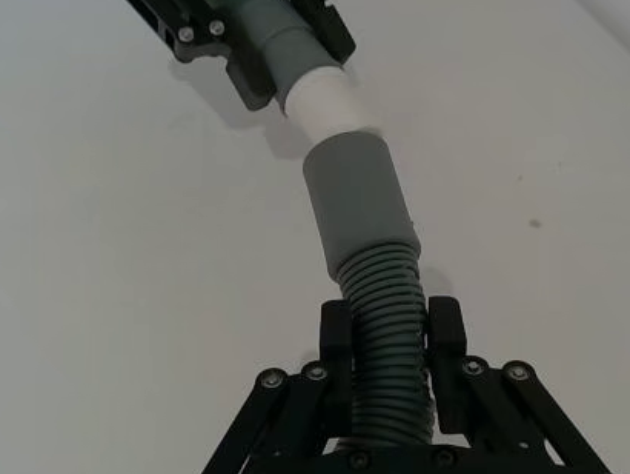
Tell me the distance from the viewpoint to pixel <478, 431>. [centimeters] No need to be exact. Around 14 cm.
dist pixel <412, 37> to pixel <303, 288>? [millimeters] That's roughly 170 mm.
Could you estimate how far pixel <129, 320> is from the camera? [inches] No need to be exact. Estimated at 9 in.
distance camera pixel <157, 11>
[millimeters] It's about 183 mm away.
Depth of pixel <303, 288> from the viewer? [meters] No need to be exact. Close to 0.25 m.
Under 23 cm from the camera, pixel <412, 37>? Nope
